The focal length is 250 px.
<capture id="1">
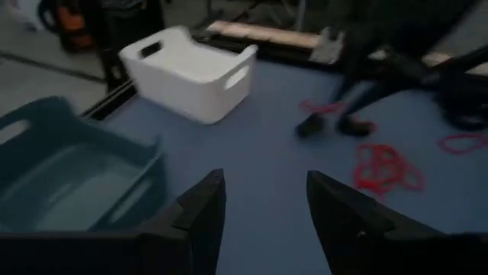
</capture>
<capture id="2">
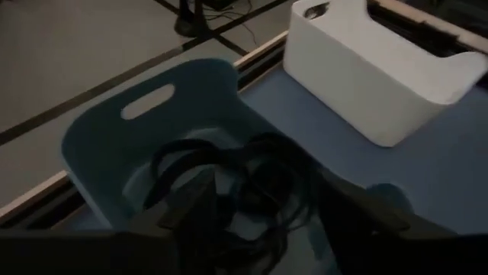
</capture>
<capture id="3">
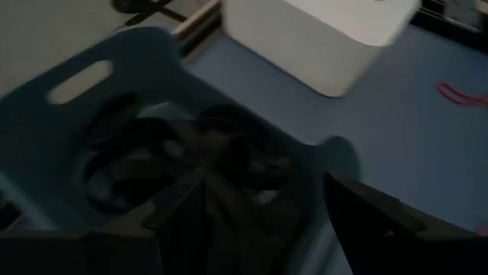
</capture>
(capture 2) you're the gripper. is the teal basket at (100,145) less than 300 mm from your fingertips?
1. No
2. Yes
2
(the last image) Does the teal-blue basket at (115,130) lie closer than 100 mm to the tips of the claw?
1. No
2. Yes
1
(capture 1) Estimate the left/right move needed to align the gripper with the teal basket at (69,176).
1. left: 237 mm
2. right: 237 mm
1
